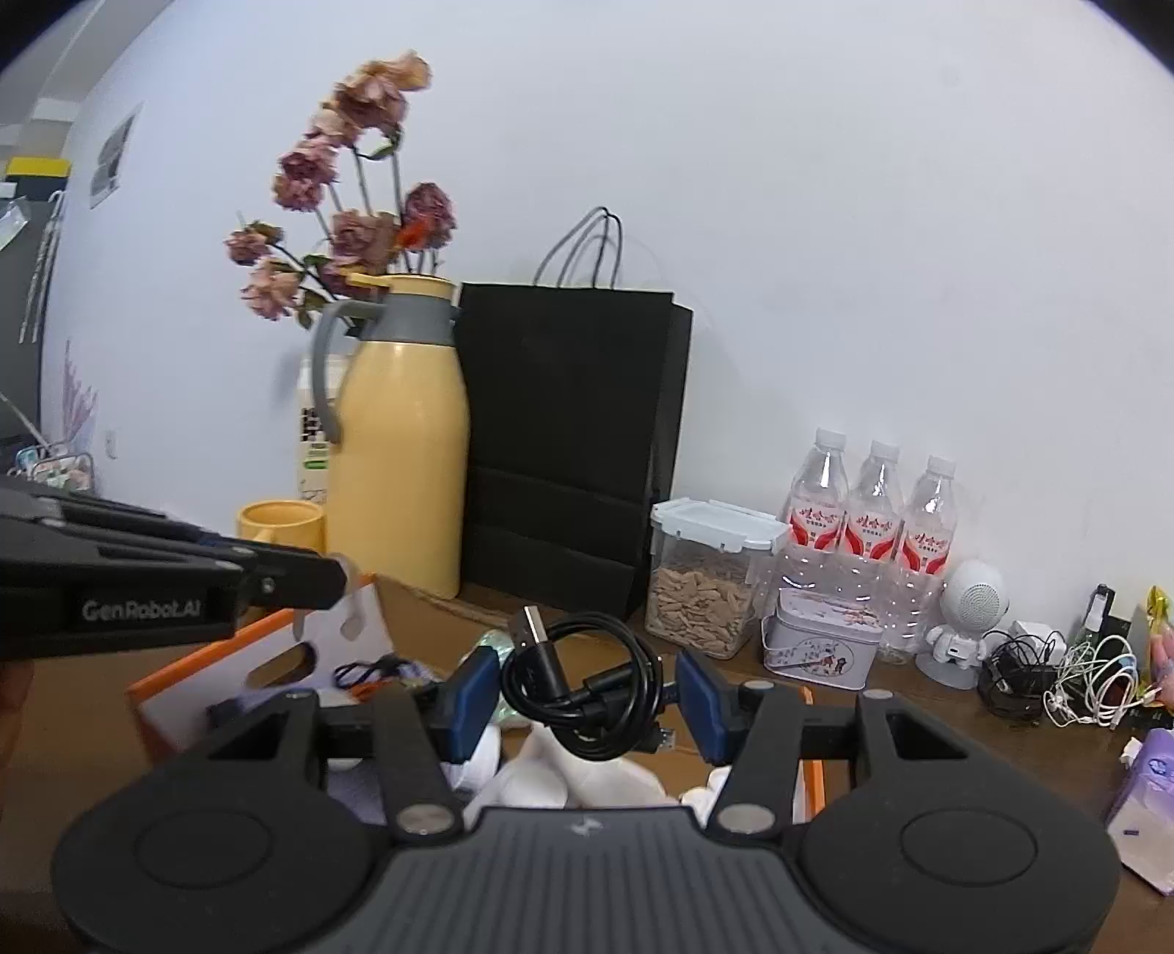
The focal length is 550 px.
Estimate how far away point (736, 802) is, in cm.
6.0
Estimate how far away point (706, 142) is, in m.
0.51
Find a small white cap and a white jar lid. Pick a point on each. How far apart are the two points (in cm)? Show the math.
Small white cap: pixel (825, 439), depth: about 51.8 cm
White jar lid: pixel (727, 528), depth: about 48.0 cm
Difference across the image: about 15.0 cm
Depth difference = 51.8 - 48.0 = 3.8 cm
Distance = sqrt(difference across the image^2 + depth difference^2) = sqrt(15.0^2 + 3.8^2) = 15.5 cm
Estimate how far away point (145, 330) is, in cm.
97.5
